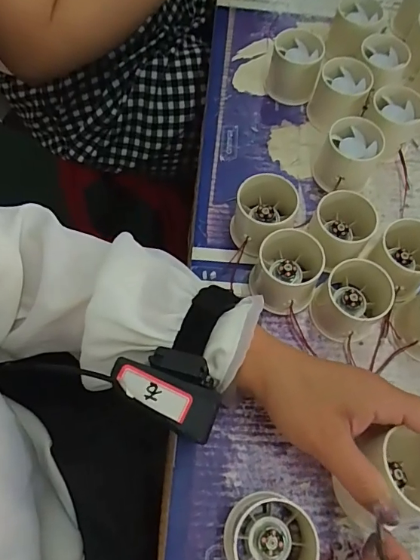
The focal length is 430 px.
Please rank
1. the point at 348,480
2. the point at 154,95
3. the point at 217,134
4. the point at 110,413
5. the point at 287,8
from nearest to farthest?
the point at 348,480
the point at 110,413
the point at 217,134
the point at 287,8
the point at 154,95

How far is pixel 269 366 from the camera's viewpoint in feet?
0.878

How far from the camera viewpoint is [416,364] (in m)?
0.346

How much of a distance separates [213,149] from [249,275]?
139 millimetres

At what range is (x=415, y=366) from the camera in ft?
1.134

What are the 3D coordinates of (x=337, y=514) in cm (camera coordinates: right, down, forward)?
(9.1, 16.8, 30.0)

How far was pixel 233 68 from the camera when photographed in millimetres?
478

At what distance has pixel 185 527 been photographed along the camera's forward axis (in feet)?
0.973

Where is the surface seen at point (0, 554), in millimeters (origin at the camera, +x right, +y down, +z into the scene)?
(-104, 137, 218)

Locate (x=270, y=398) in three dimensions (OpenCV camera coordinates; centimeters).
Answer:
(3.8, 7.4, 26.6)

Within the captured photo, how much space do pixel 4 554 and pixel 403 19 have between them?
23.89 inches

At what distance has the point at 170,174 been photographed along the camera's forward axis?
0.696 meters

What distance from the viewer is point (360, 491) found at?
9.42 inches

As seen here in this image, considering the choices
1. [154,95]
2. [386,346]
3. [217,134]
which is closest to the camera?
[386,346]

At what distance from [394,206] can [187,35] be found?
0.412m

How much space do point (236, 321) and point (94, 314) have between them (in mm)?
93

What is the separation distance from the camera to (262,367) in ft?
0.885

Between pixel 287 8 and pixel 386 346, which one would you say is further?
pixel 287 8

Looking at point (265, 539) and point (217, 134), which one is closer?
point (265, 539)

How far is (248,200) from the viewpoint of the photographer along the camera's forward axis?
37.9cm

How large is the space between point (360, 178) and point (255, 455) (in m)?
0.259

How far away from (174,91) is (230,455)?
1.586 ft

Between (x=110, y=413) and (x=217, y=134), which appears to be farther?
(x=217, y=134)
